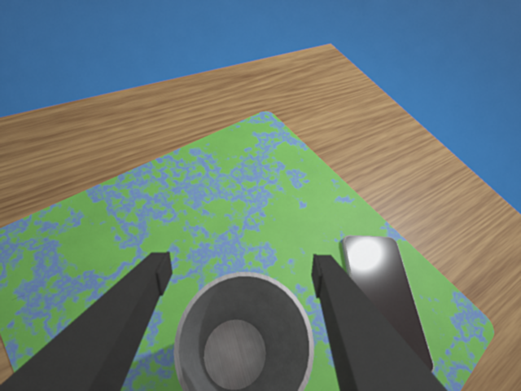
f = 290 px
Query: on the wrist cam picture how far up or down is the cup from where the fingers aim
Use cm.
Result: 14.5 down
Query: what sideways move puts the gripper in line with the phone in cm?
Result: 15.0 right
Query: Is the point at (286, 187) within a radius of 10cm around the gripper fingertips? Answer yes or no.
Result: No
Query: How far in the gripper's pointing direction does the phone lie beyond the fingertips in cm? Leave out the unit.
Result: 13.0
Query: Follow the gripper's pointing line: does it get within 5cm of the point at (279, 226)? Answer yes or no.
Result: No
